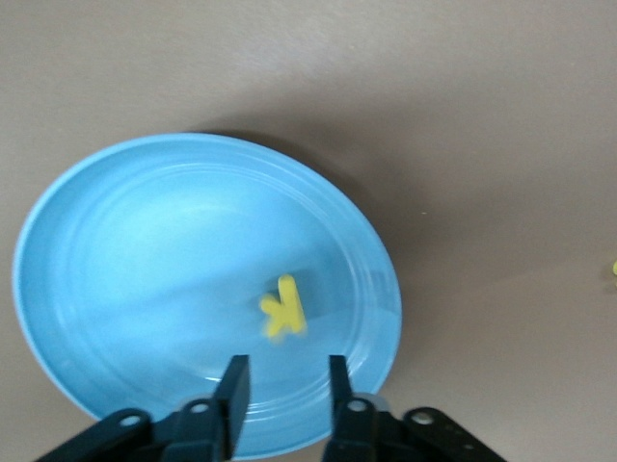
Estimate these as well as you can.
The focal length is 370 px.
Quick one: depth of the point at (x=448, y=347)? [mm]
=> Depth: 230 mm.
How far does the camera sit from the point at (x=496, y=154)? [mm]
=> About 187 mm.
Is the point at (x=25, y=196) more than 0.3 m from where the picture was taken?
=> no
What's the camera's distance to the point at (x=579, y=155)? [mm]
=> About 187 mm from the camera.
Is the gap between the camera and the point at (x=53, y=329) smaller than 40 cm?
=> yes
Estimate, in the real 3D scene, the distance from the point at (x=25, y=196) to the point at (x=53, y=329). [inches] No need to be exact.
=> It comes to 3 in.
